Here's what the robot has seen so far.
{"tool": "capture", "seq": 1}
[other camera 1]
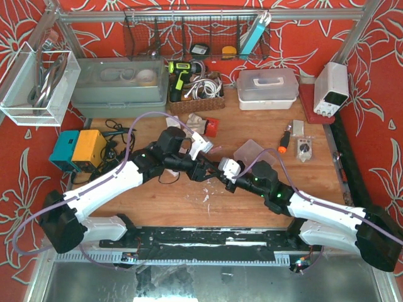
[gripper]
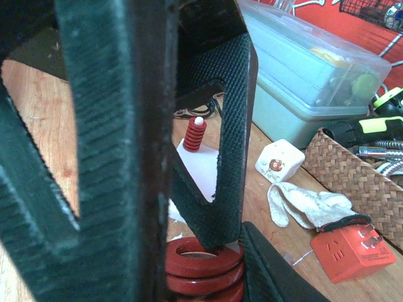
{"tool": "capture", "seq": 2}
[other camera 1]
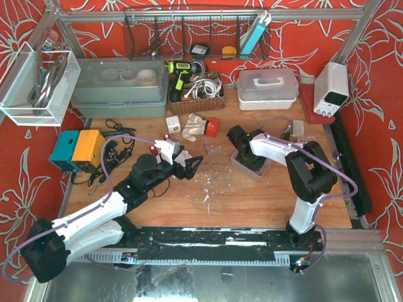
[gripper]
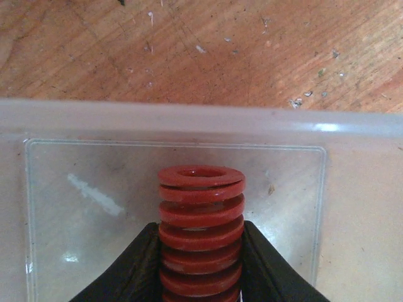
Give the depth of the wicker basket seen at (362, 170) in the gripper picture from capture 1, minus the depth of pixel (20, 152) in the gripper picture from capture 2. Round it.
12in
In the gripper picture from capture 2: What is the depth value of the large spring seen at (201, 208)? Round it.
3in
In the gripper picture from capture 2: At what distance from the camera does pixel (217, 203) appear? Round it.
3in
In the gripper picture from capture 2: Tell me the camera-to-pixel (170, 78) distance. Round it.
4in
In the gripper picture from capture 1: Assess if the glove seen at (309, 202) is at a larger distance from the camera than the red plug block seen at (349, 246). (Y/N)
Y
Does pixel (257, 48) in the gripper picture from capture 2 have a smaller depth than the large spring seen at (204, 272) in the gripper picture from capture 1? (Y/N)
N
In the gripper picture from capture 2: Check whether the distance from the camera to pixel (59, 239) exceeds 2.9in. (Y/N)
Y
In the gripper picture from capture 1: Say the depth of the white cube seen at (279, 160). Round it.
16in
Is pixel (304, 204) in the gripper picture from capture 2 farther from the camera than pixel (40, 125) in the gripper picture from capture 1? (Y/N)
N
